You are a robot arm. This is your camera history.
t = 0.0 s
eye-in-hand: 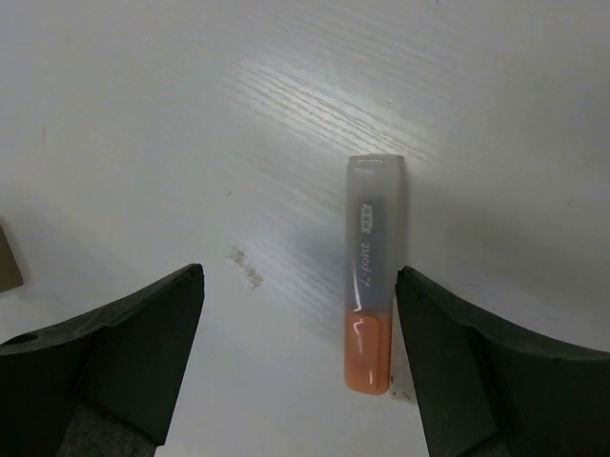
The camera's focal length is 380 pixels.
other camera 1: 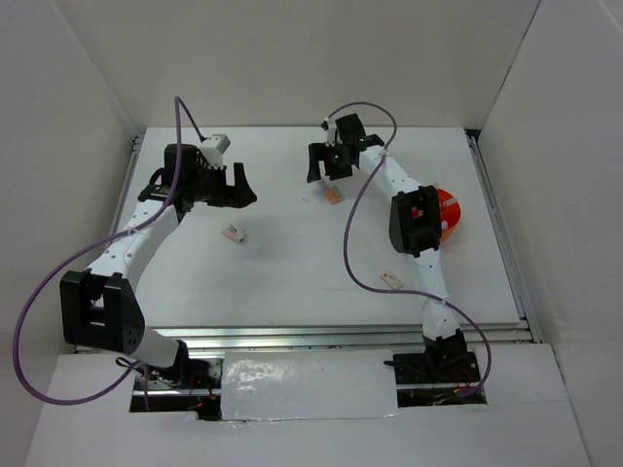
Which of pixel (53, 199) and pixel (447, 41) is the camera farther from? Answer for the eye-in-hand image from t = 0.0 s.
pixel (53, 199)
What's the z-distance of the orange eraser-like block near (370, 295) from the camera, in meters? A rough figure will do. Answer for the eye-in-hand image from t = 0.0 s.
0.18 metres
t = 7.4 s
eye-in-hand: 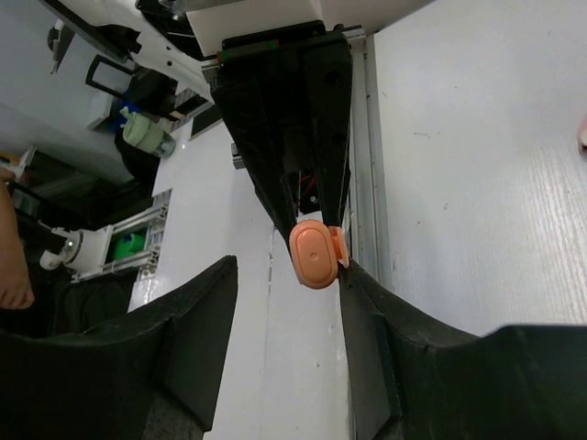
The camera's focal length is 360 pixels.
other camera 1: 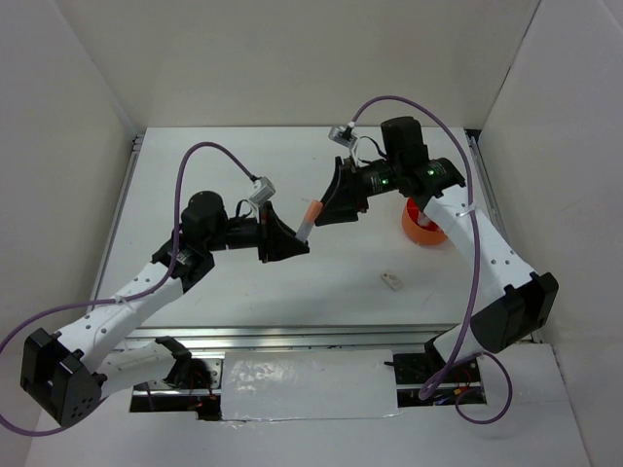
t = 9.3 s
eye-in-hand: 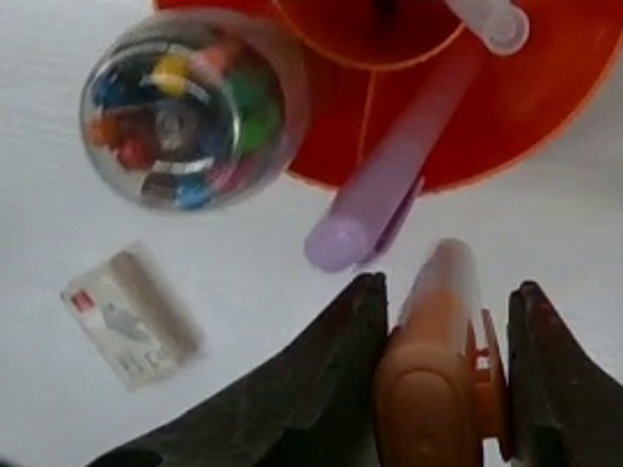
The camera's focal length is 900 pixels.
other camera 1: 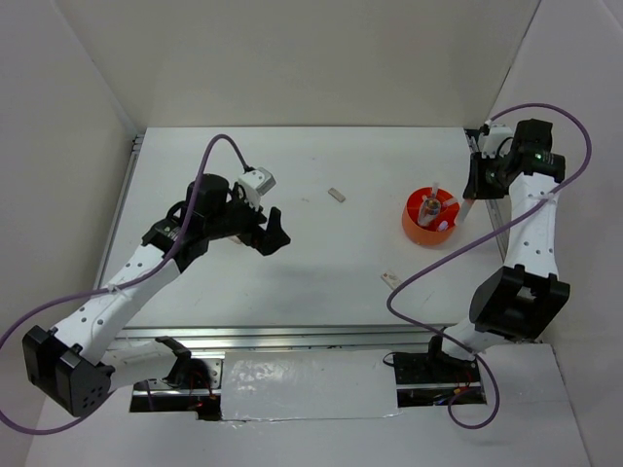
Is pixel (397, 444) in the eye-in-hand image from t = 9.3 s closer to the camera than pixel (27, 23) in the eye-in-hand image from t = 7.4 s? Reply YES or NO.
YES
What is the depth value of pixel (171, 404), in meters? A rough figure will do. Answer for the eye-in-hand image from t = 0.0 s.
0.12 metres
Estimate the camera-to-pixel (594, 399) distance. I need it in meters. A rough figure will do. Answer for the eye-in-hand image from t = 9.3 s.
0.09 metres
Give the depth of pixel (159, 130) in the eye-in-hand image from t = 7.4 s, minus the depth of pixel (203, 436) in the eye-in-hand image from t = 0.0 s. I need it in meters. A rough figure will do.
0.70 metres
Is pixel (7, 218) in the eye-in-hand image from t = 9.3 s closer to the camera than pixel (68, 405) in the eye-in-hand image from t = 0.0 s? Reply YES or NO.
NO
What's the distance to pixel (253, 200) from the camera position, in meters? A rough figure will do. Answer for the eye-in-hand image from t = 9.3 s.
0.40 metres
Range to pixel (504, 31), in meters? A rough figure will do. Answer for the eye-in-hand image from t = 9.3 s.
0.20 metres
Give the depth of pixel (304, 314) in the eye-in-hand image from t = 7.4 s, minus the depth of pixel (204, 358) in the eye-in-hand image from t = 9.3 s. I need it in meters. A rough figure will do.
0.12 metres
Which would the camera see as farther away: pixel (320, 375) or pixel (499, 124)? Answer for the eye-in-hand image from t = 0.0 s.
pixel (320, 375)
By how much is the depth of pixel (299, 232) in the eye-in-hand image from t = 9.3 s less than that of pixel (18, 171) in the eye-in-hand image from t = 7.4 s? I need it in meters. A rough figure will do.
1.95 metres
